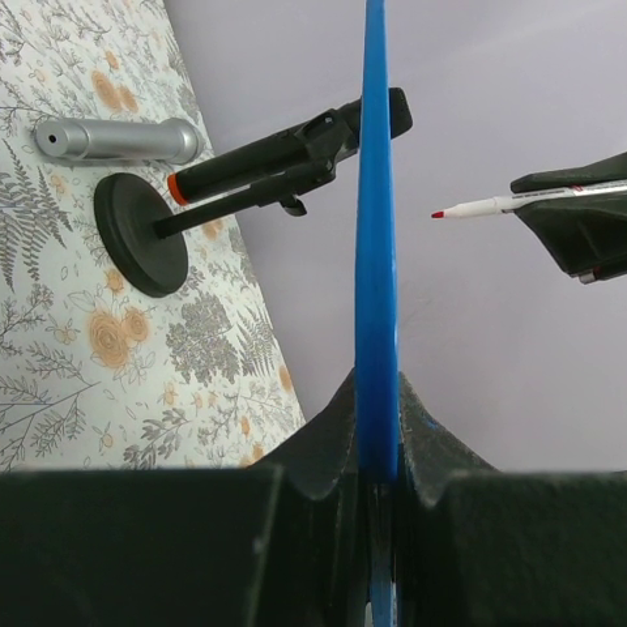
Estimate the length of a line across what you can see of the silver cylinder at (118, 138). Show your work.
Real span: about 3.1 cm
Endpoints: (118, 122), (118, 158)
Span in the image = 158 - 122 = 36 px
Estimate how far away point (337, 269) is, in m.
0.783
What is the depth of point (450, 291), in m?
0.780
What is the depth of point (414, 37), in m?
0.739
